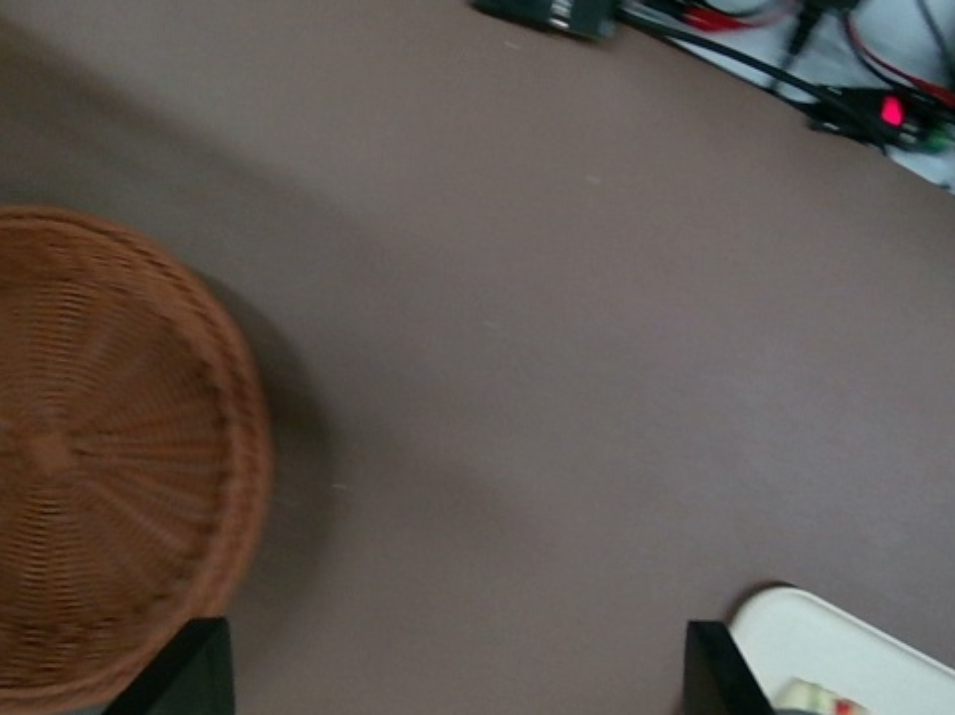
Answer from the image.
(1) What distance along the pointing axis separates the jaws from the basket located at [52, 451]? I need it in millimetres. Roughly is fine.
Solution: 309 millimetres
(2) Please report the left/right offset of the basket located at [52, 451] from the gripper. I need it in millimetres. Roughly is fine.
Solution: 276 millimetres to the left
